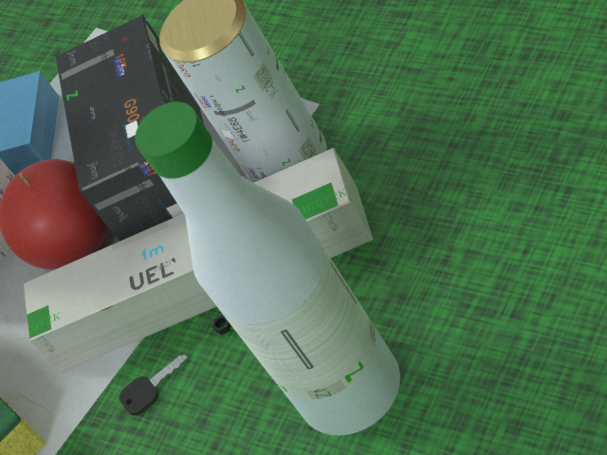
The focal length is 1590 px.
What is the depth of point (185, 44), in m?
0.876
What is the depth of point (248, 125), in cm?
91.4
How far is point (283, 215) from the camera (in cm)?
74.8
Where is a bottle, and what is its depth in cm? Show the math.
Location: (272, 280)
Endpoints: (212, 300), (313, 233)
Apparent size = √((313 − 212)² + (300 − 233)²) = 121 px
True size ≈ 5.8 cm
Depth = focal length × true size ÷ apparent size = 1590 × 5.8 ÷ 121 = 76.2 cm
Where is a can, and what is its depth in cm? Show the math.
Location: (240, 85)
Endpoints: (201, 107), (278, 61)
Apparent size = √((278 − 201)² + (107 − 61)²) = 90 px
True size ≈ 5.1 cm
Depth = focal length × true size ÷ apparent size = 1590 × 5.1 ÷ 90 = 90.1 cm
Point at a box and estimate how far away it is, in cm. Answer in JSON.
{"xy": [161, 274], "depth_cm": 91.4}
